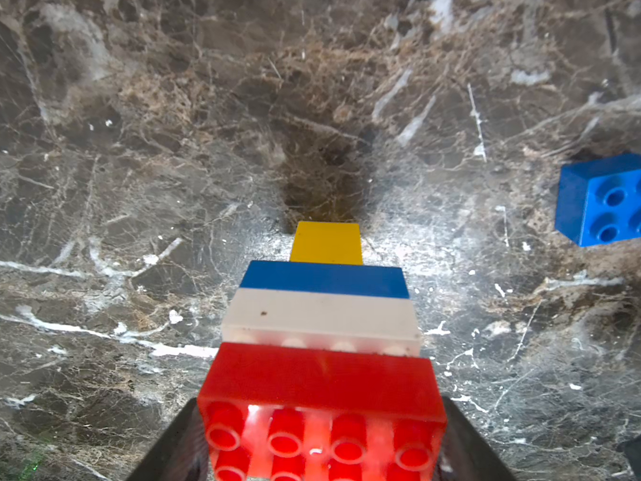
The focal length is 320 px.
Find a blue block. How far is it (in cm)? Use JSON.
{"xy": [614, 191], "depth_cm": 13.5}
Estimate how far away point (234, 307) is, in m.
0.104
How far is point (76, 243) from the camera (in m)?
0.181
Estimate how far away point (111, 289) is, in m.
0.195
